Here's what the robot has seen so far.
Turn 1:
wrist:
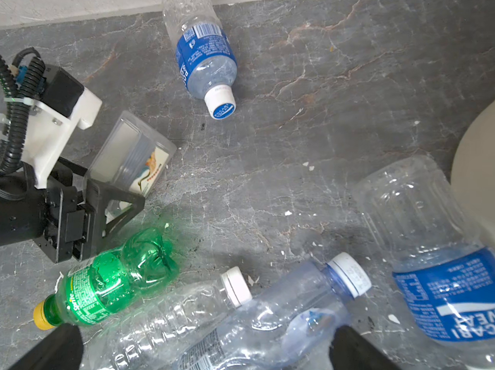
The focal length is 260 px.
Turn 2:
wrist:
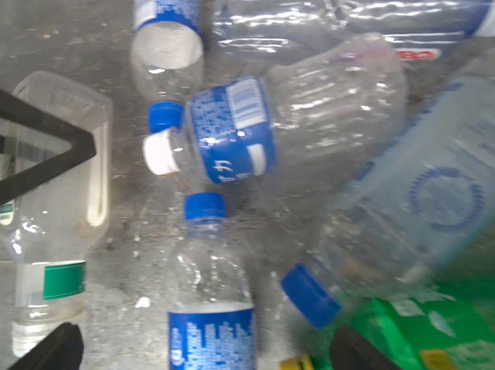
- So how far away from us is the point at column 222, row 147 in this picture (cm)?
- about 16.0 cm
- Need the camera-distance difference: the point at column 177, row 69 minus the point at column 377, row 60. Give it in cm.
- about 4.2 cm
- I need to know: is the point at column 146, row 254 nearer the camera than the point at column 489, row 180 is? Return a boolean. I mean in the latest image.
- false
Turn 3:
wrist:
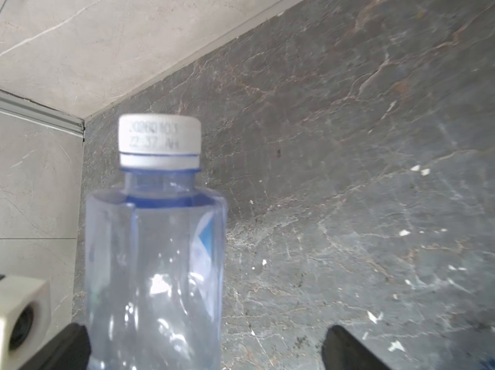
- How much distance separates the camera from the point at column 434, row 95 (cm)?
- about 25.5 cm
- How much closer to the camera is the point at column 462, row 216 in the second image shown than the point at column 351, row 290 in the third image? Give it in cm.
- 12.8 cm
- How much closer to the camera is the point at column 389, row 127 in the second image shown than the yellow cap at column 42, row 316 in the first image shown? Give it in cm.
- 8.1 cm
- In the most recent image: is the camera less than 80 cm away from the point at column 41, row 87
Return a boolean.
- true
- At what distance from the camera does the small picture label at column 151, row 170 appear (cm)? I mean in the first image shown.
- about 26.5 cm
